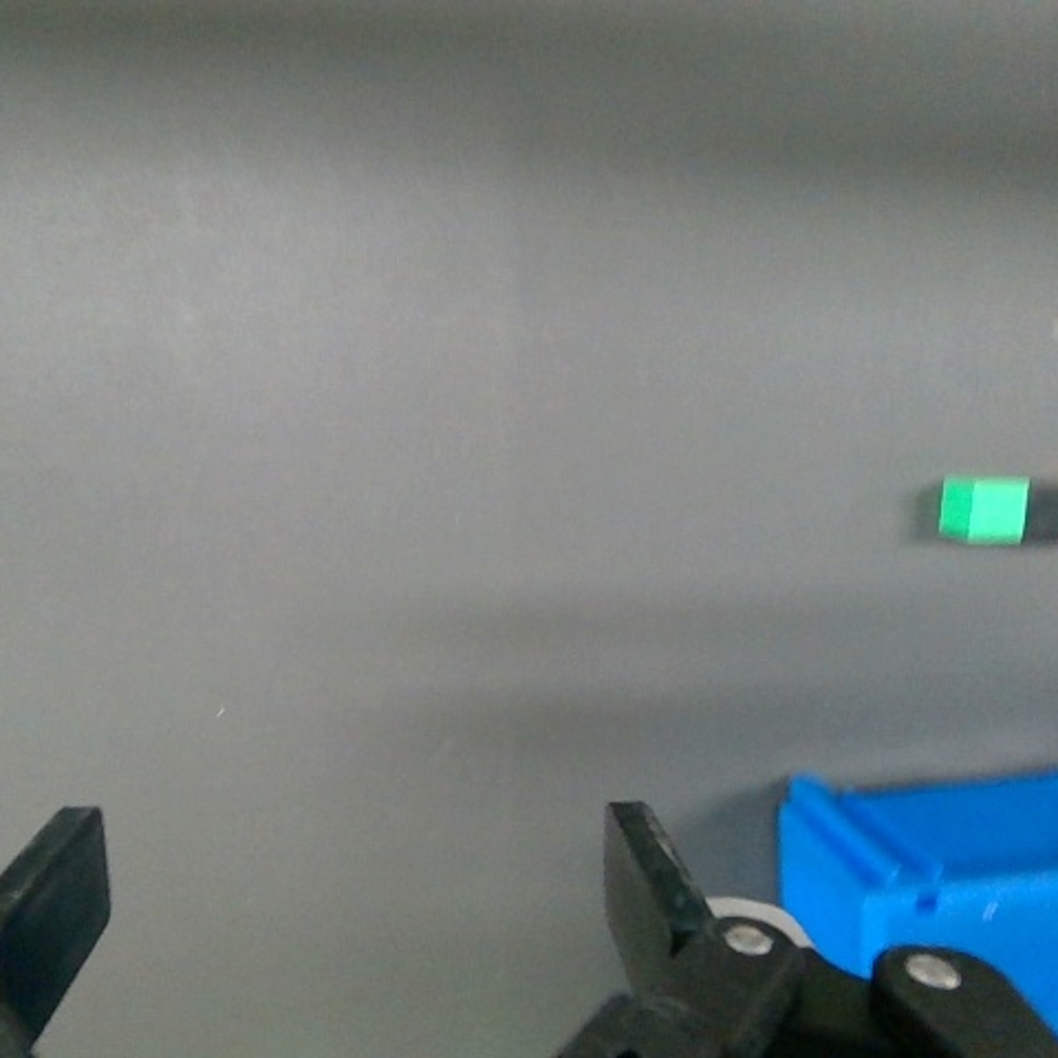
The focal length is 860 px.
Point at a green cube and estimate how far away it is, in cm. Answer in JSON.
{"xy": [981, 508], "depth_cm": 55.1}
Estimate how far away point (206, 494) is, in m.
0.57
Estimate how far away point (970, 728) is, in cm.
60.6
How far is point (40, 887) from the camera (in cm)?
12.4
